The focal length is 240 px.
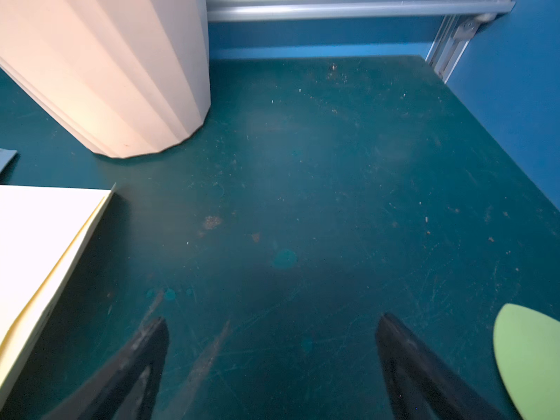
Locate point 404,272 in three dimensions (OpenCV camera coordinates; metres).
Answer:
(0.092, 0.043, 0.185)

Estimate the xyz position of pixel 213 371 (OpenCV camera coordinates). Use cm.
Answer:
(-4.0, 9.0, 14.4)

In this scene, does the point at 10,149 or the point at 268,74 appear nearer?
the point at 10,149

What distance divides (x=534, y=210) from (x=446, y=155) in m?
0.081

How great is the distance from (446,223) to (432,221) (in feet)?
0.037

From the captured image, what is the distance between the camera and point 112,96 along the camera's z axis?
6.70 inches

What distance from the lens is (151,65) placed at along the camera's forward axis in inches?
6.74

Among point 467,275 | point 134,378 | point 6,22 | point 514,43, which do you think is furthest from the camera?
point 514,43

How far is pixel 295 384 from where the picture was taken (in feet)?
0.469

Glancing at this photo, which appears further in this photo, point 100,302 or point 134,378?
point 100,302

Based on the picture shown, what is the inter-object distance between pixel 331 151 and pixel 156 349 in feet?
0.734

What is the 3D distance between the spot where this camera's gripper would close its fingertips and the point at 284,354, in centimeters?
6.6

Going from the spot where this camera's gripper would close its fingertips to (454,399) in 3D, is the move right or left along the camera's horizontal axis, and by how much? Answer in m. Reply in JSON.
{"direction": "right", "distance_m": 0.050}

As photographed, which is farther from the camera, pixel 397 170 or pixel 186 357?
pixel 397 170

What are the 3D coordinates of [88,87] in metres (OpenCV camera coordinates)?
(-0.142, -0.084, 0.161)

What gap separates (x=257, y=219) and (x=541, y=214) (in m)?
0.248

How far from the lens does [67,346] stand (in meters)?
0.144

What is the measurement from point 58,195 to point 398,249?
301mm

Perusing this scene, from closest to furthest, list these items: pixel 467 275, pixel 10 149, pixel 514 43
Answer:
pixel 467 275
pixel 10 149
pixel 514 43

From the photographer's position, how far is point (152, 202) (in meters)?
0.207

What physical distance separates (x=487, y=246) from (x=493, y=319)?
0.056 meters

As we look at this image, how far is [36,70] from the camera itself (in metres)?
0.151

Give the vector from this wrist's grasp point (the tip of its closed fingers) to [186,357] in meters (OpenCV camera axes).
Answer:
(-0.052, 0.039, 0.049)

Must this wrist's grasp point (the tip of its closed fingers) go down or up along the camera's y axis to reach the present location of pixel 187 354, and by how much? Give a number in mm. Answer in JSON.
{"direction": "down", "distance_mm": 38}

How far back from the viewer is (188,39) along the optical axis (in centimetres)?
18.8

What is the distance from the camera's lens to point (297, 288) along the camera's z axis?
174mm

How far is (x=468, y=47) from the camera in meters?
0.319
